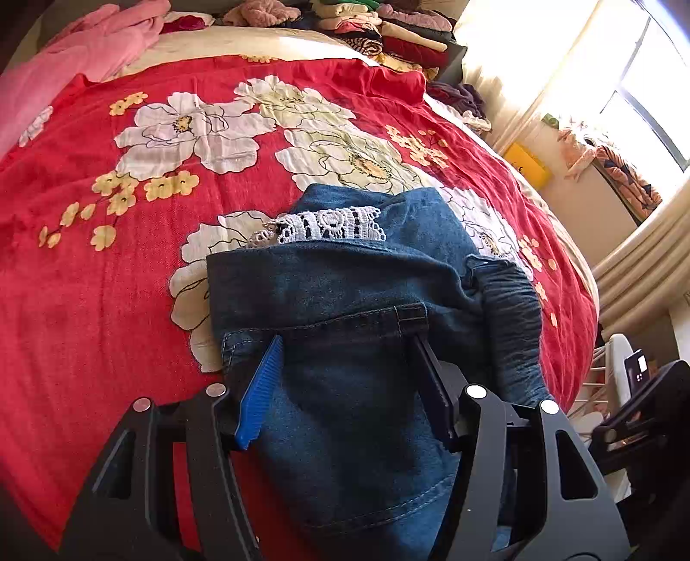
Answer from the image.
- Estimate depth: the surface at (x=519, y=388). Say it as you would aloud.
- ten centimetres
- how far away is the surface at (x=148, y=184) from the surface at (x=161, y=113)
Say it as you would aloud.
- twelve centimetres
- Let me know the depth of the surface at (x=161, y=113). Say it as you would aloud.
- nineteen centimetres
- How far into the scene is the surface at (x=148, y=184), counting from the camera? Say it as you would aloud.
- fifteen centimetres
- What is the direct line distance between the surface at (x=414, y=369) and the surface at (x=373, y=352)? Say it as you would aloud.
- two centimetres
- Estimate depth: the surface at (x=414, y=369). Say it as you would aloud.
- ten centimetres
